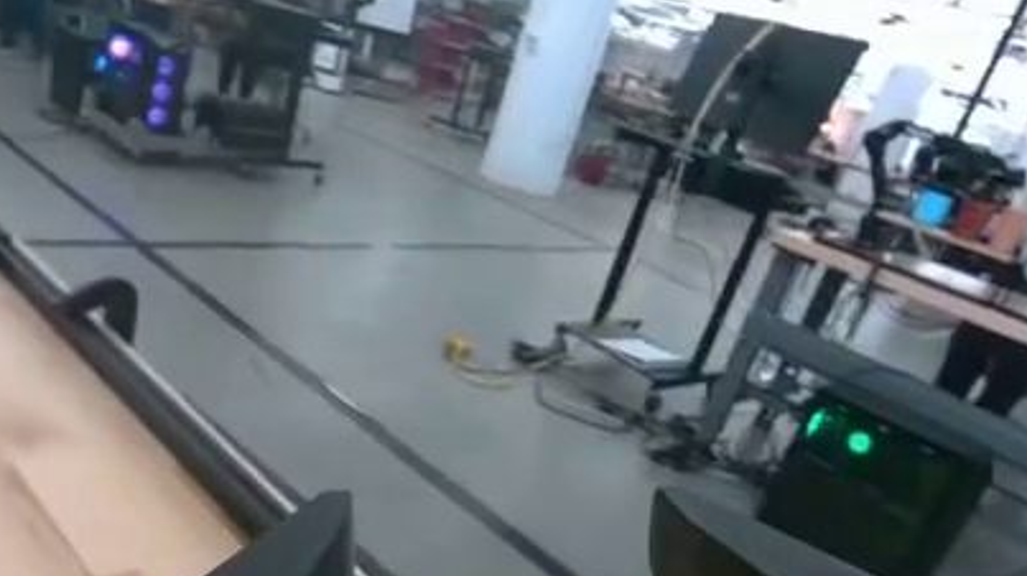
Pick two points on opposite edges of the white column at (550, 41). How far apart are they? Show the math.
Real size ≈ 52.2 cm
Endpoints: (523, 33), (601, 58)
Size in the image = √((601 - 523)² + (58 - 33)²) = 82 px
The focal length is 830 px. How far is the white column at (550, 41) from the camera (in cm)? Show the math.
Depth = focal length · real size / size in the image = 830 · 52.2 / 82 = 528.4 cm
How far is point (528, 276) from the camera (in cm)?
493.5
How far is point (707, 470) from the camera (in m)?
3.16
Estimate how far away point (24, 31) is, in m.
4.90
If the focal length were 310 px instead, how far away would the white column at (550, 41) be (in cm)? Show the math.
Depth = focal length · real size / size in the image = 310 · 52.2 / 82 = 197.3 cm
